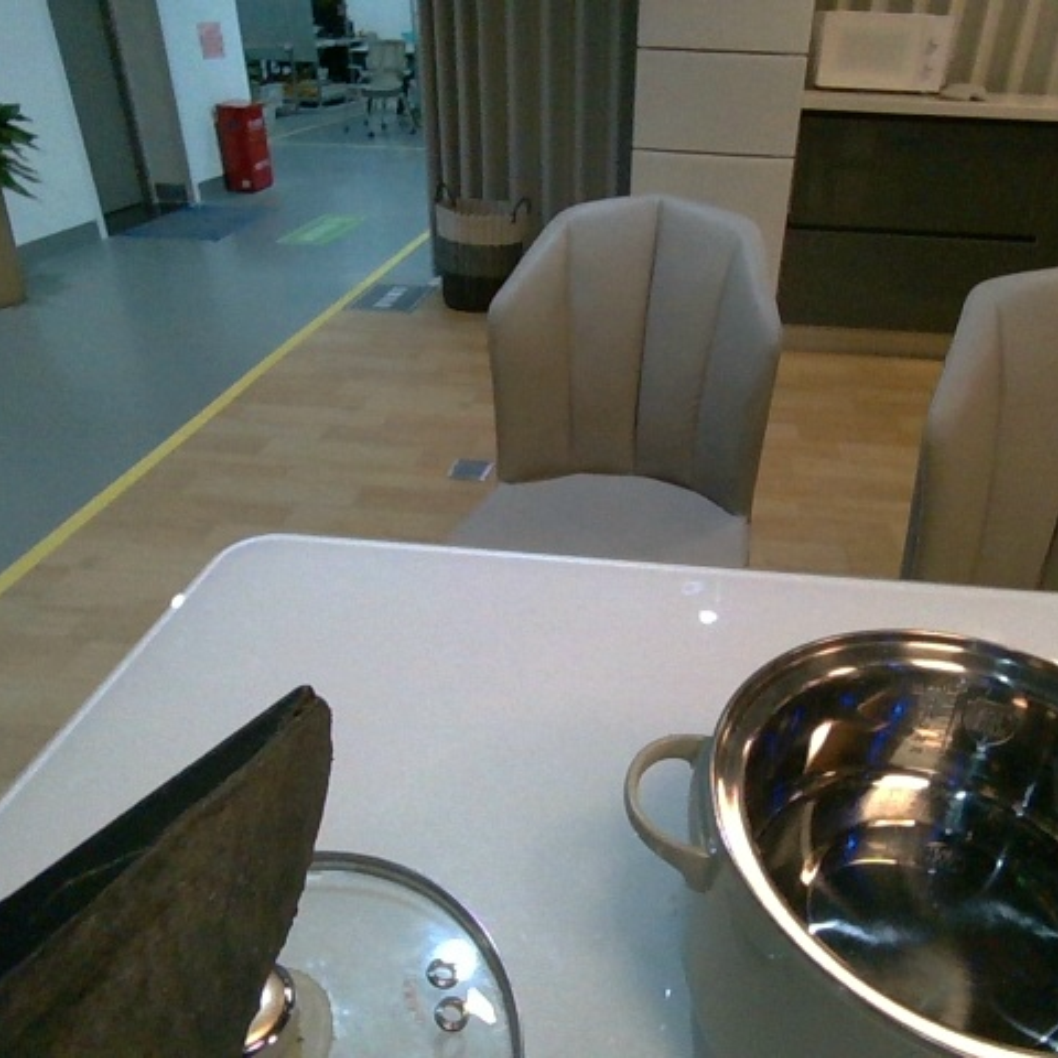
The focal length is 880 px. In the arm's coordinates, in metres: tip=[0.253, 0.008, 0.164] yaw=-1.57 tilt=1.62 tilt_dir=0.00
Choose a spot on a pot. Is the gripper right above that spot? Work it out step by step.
Pot: pixel (887, 909)
Going straight down, the gripper lands: below the picture
Gap right in the picture ≈ 0.146 m
Gap up in the picture ≈ 0.233 m
Picture right, in the arm's axes = (cos(yaw), sin(yaw)) = (cos(-1.57), sin(-1.57)) = (0.001, -1.000)
Picture up, in the arm's axes = (-sin(yaw), cos(yaw)) = (1.000, 0.001)
Move = gap right * picture right + gap up * picture up = 0.146 * (0.001, -1.000) + 0.233 * (1.000, 0.001) = (0.233, -0.146) m
Target = tip + move = (0.253, 0.008) + (0.233, -0.146) = (0.486, -0.138) m
Distance to move = sqrt(0.233^2 + (-0.146)^2) = 0.275 m
Lined up (within 0.02 m)? 0.275 >= 0.02, so no
